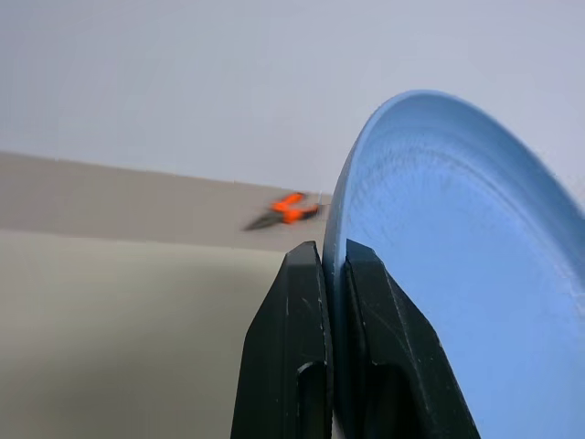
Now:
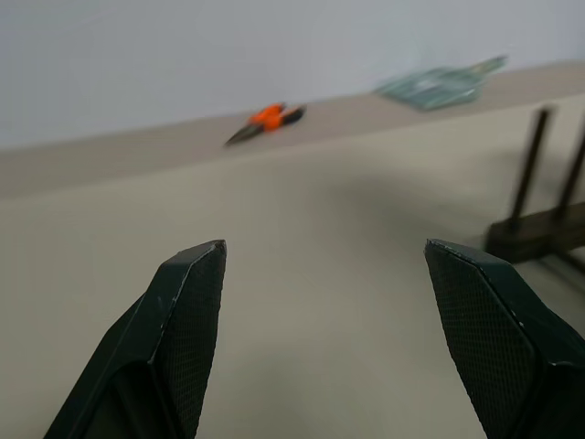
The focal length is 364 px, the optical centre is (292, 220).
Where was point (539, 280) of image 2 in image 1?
out of view
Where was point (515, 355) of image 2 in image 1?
on the gripper
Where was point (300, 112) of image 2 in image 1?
[316, 210]
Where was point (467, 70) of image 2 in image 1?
hidden
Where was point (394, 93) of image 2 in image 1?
hidden
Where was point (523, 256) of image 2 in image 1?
out of view
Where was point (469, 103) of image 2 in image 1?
hidden
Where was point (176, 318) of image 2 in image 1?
on the gripper
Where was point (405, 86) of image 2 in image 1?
hidden
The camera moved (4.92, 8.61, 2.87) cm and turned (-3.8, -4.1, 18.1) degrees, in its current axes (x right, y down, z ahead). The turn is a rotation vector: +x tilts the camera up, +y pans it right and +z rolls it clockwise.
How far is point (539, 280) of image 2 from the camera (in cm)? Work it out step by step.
Same point in image 1: out of view, so can't triangulate
Depth ≈ 21.6 cm
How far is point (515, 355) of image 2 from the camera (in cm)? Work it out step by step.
Same point in image 1: it moves with the camera, so can't triangulate
Depth ≈ 6.3 cm
